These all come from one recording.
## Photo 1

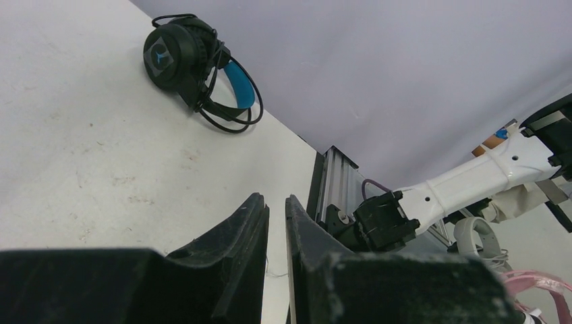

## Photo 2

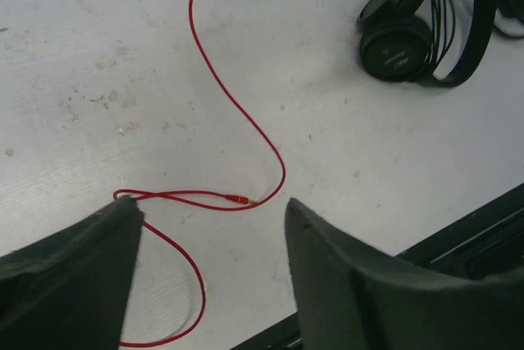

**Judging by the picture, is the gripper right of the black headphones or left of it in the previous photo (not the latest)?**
Right

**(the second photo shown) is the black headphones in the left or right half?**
Right

